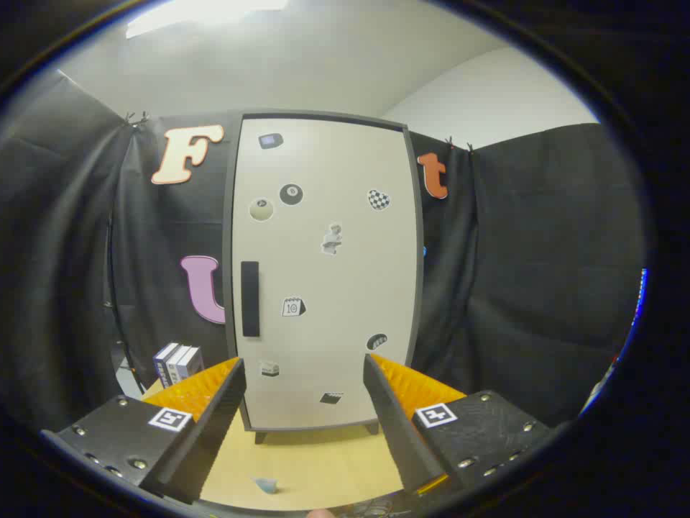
Is the black billiard-ball sticker located at x=291, y=193 farther from the camera than the boxes located at x=177, y=362?
no
Tell me the distance from the viewpoint to the closed cabinet door located at x=323, y=273.
16.5 inches
How much distance lies between the black billiard-ball sticker located at x=291, y=193 and the boxes located at x=177, y=362, point to point?
24.0 inches
Does the small calendar-page sticker located at x=293, y=307 lie farther from the camera than the point at x=173, y=237?
no
